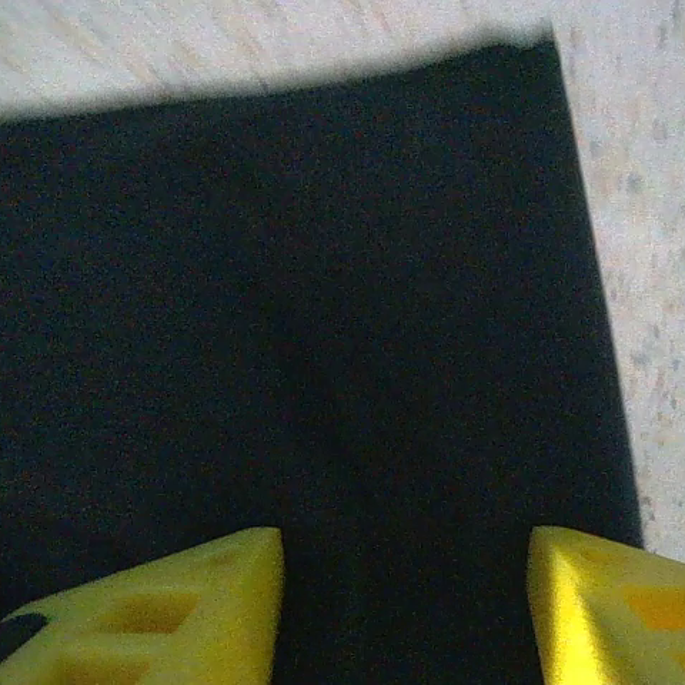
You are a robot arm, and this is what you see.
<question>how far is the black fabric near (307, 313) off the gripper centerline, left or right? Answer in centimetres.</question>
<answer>2 cm left</answer>
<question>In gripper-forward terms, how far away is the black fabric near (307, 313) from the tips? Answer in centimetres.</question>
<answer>approx. 4 cm</answer>
